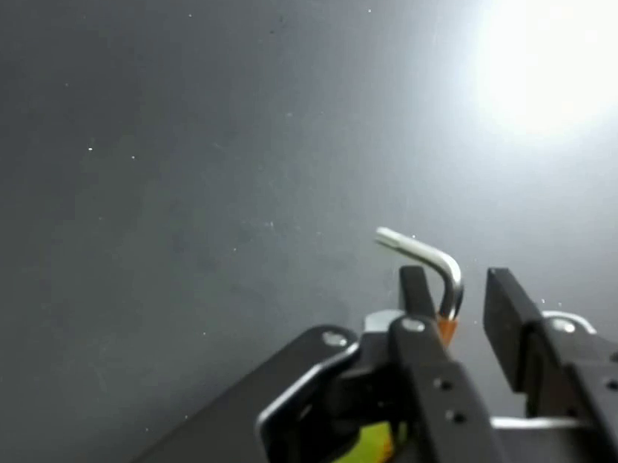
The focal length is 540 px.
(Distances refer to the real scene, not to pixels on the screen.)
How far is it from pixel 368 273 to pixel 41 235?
0.557ft

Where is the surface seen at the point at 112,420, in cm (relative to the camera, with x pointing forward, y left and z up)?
(25.4, 8.8, -8.5)

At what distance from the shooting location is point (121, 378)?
10.31 inches

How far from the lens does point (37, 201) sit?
0.287 m

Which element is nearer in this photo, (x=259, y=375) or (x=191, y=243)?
(x=259, y=375)

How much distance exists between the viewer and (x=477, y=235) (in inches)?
13.62

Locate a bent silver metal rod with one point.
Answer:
(452,298)

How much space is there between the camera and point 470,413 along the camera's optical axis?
0.285 ft

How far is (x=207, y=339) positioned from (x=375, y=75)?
0.217 metres

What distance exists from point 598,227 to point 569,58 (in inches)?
6.33

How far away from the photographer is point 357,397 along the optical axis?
118 millimetres

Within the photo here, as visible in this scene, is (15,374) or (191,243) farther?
(191,243)

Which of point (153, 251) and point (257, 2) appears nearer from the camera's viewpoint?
point (153, 251)

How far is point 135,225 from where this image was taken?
0.964ft

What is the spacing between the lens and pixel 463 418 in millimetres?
86

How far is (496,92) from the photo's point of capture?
1.330 feet

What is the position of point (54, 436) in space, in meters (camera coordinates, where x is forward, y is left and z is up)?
(0.246, 0.109, -0.089)

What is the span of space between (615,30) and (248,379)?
520mm
